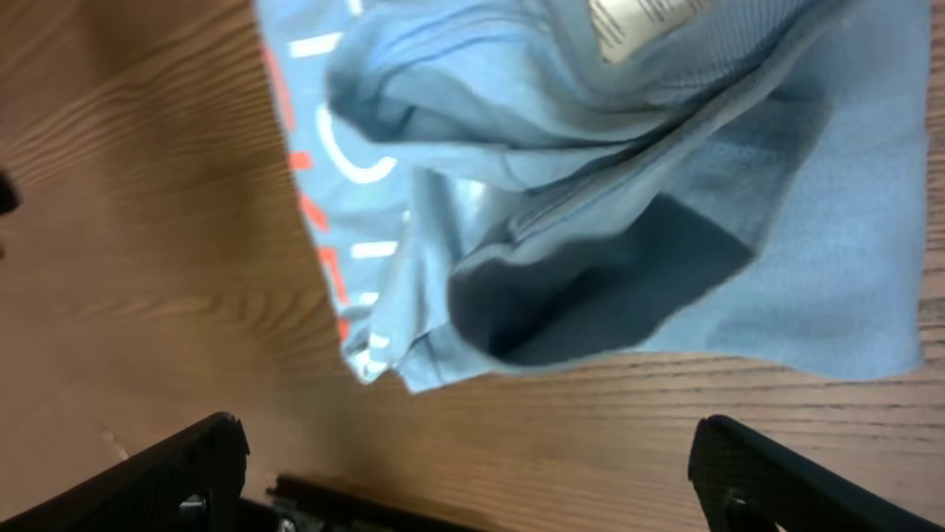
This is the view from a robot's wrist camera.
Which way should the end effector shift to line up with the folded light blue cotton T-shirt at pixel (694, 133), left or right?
Right
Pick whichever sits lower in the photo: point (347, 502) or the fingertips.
Point (347, 502)
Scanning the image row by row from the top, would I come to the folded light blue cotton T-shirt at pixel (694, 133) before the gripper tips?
Yes
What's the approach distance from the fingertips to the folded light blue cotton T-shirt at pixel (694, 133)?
0.054 m
